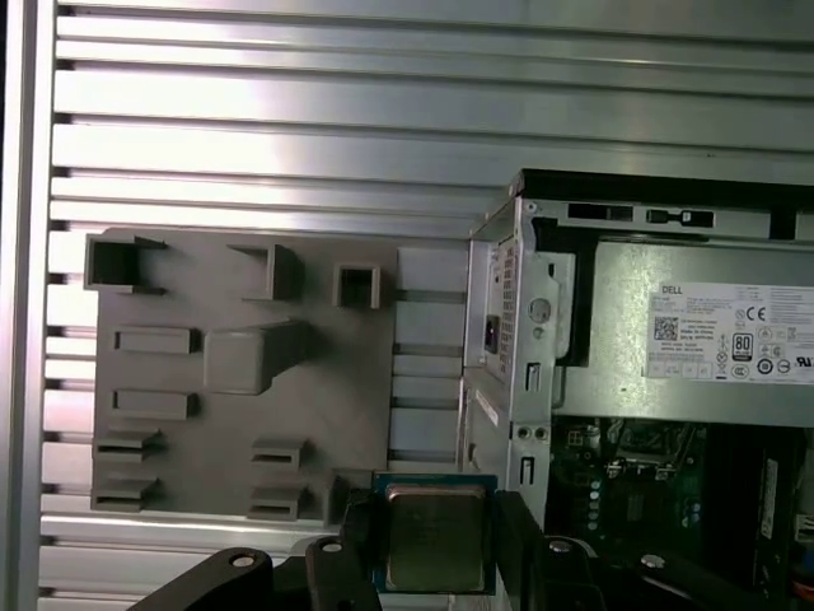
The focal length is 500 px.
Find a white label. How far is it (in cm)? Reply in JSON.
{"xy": [747, 334], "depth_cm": 21.6}
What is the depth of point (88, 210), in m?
0.374
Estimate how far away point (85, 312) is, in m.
0.375
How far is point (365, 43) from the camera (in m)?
0.370
